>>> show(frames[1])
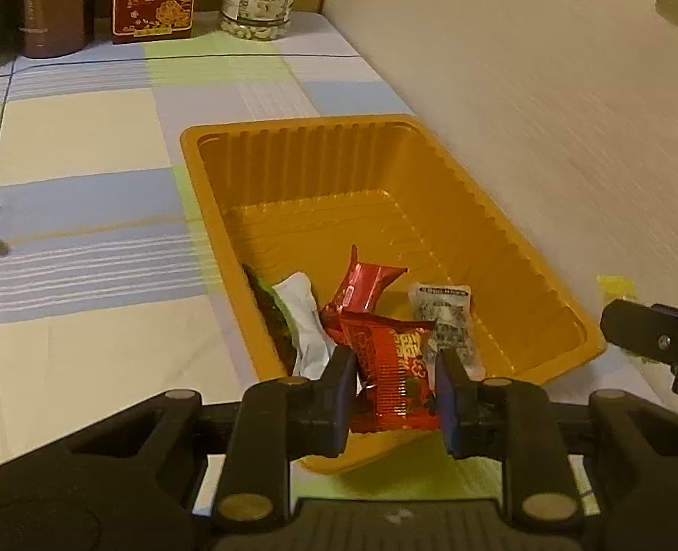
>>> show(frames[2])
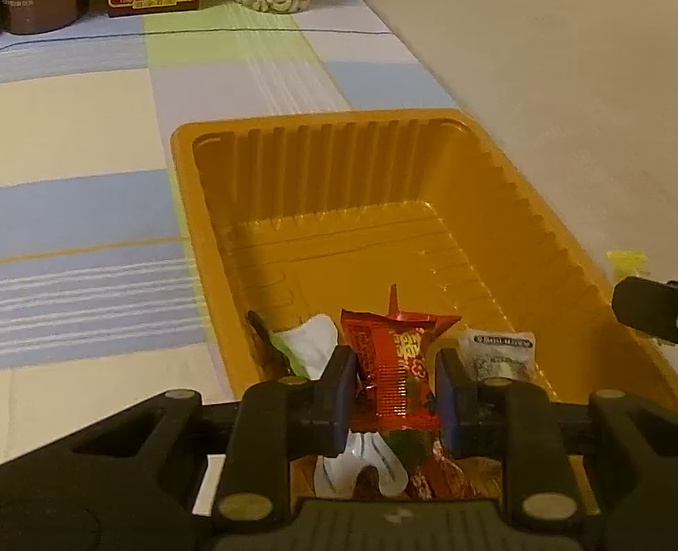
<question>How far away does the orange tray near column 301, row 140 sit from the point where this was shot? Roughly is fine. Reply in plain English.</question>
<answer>Roughly 32 cm from the viewpoint.</answer>
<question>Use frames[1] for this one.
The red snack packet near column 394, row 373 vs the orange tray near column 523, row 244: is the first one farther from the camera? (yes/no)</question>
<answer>no</answer>
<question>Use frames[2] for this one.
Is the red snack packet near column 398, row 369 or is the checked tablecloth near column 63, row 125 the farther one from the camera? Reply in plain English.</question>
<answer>The checked tablecloth lies farther out.</answer>
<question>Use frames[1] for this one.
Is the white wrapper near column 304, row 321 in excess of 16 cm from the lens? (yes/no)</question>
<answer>yes</answer>
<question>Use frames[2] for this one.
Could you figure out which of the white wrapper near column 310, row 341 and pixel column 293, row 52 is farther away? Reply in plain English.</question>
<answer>Pixel column 293, row 52.</answer>
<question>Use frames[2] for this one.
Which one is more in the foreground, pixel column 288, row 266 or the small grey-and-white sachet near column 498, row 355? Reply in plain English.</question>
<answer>The small grey-and-white sachet near column 498, row 355 is closest.</answer>
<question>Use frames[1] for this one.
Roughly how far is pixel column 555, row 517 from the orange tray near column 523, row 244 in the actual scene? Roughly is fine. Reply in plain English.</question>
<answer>Just about 32 cm.</answer>
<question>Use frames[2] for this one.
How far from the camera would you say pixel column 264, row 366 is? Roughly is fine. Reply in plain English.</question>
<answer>Close to 24 cm.</answer>
